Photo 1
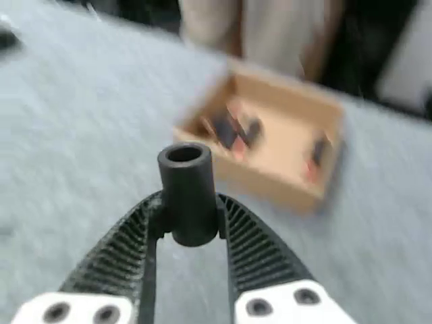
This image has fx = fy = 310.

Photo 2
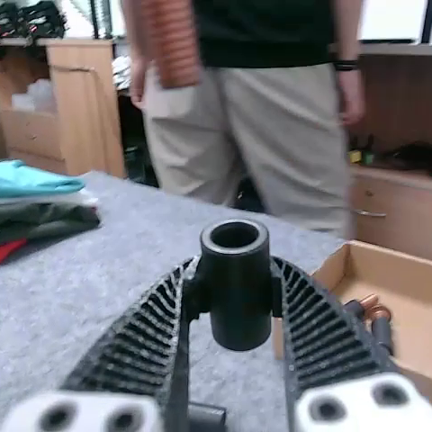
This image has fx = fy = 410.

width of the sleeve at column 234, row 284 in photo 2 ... 2.0 centimetres
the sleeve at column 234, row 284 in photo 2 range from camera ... 11.6 centimetres
